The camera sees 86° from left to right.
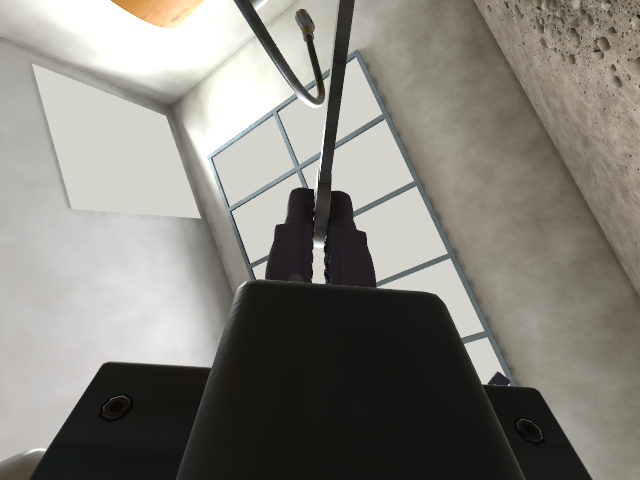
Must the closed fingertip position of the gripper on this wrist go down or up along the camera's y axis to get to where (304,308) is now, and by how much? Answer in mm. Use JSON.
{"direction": "down", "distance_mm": 26}

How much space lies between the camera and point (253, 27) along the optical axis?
0.502 feet

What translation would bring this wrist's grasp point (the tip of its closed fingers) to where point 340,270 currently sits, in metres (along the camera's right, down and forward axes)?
(0.007, 0.027, -0.059)

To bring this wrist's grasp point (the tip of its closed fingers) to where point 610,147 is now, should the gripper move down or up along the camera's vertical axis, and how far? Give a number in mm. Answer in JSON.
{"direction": "up", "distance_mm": 405}

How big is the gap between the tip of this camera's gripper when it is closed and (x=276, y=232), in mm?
48

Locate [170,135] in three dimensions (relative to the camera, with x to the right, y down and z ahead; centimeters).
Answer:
(-155.2, -108.5, 357.8)

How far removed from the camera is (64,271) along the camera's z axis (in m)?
2.16

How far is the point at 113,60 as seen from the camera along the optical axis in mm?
2969

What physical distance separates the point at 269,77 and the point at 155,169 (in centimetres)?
136.2

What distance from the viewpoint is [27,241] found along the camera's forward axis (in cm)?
205.2

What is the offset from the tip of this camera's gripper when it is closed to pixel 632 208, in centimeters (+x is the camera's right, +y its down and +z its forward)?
(149.3, -13.3, 147.8)

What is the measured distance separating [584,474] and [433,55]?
9.959 feet

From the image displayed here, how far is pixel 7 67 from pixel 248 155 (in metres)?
1.79

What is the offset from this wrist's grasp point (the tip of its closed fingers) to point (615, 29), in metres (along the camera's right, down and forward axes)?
(0.992, -0.689, 0.988)

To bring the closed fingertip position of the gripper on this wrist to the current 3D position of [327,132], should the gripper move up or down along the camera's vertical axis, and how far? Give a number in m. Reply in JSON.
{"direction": "up", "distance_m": 0.021}

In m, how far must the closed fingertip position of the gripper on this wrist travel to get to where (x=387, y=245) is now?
2.63

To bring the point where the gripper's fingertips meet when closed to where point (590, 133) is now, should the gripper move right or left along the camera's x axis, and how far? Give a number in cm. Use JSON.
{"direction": "right", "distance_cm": 133.4}

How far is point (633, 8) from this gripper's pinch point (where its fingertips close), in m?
1.45

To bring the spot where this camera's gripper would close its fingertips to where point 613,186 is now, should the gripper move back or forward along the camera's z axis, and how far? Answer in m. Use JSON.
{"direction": "forward", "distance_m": 1.563}

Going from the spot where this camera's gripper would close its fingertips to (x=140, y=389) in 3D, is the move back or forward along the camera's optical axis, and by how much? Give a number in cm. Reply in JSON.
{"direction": "back", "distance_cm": 11.1}
